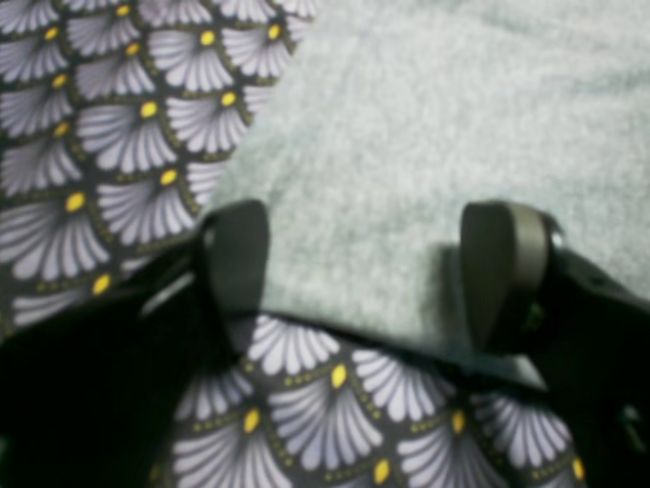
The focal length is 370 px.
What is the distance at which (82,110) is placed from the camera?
0.142 m

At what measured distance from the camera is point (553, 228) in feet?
0.249

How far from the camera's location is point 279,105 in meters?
0.145

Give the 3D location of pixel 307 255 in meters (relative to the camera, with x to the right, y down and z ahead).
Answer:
(-0.005, 0.004, 0.123)

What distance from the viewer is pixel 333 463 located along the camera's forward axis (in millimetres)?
101

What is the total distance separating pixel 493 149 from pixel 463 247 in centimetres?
6.0

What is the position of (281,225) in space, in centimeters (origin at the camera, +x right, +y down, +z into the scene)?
(-1.4, -0.6, 12.7)

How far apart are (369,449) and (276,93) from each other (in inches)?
5.08

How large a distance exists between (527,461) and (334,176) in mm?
109

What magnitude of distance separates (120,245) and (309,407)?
0.078m

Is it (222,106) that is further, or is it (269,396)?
(222,106)

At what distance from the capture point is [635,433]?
0.055 meters

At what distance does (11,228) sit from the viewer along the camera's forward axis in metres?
0.125

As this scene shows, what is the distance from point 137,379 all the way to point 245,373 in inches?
1.71

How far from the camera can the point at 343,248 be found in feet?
0.407

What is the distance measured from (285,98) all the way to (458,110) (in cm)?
6.9

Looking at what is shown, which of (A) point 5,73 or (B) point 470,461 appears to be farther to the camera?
(A) point 5,73

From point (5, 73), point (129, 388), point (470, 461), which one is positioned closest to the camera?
point (129, 388)

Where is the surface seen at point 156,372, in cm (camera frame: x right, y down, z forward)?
(-3.2, 2.4, 7.4)

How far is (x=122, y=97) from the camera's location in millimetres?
145

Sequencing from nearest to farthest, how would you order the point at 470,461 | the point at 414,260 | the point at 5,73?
the point at 470,461
the point at 414,260
the point at 5,73

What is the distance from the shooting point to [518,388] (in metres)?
0.106

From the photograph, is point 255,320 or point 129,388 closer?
point 129,388
